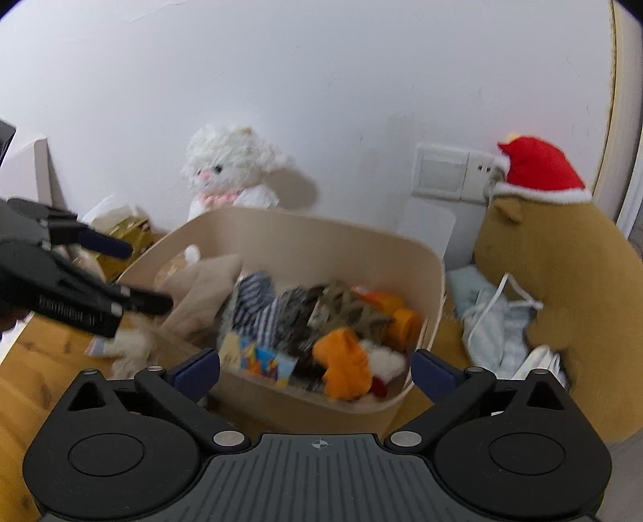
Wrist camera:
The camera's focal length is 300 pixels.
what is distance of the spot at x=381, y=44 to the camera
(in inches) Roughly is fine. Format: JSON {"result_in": 13}
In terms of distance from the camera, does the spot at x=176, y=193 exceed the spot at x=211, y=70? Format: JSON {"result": true}
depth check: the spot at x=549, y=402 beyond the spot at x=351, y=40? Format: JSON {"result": false}
